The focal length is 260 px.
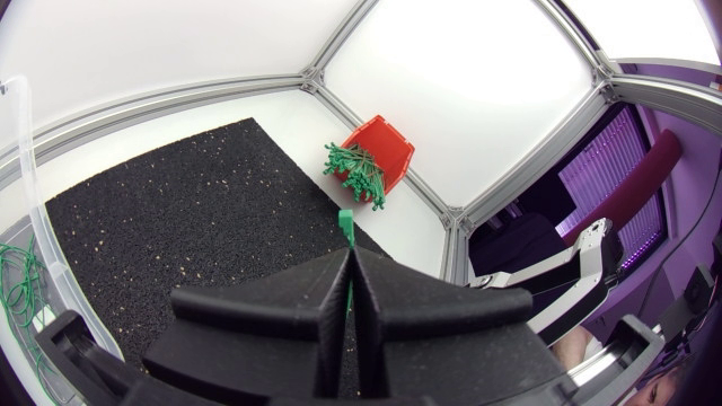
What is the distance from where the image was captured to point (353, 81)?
80.3 centimetres

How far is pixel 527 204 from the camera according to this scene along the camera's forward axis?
63.67 inches

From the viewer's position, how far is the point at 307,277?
6.2 centimetres

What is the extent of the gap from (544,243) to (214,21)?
1.26 meters

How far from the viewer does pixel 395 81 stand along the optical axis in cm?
75.5

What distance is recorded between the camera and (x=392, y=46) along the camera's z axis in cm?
71.4

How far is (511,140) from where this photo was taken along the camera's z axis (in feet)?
2.24

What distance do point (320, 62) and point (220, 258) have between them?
27.80 inches

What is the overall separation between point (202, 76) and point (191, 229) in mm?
352

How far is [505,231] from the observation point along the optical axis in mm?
932

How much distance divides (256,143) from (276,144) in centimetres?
5.0

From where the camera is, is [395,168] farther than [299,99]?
No

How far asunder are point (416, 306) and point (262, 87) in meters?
0.68

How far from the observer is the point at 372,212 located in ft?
1.99

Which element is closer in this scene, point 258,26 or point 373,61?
point 258,26

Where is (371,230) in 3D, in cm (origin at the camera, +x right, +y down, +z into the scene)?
(4.7, 10.3, 55.8)

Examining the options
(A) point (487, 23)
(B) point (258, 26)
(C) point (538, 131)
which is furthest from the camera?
(C) point (538, 131)

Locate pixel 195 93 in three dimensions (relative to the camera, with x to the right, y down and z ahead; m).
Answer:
(-0.310, -0.183, 0.422)

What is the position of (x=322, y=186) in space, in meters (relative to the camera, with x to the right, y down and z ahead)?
(-0.061, 0.006, 0.549)

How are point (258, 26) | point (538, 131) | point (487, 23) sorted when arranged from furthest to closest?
point (538, 131) > point (487, 23) > point (258, 26)

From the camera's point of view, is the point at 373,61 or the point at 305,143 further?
the point at 373,61

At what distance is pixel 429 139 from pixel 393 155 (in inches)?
6.48

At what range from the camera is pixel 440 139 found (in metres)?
0.77
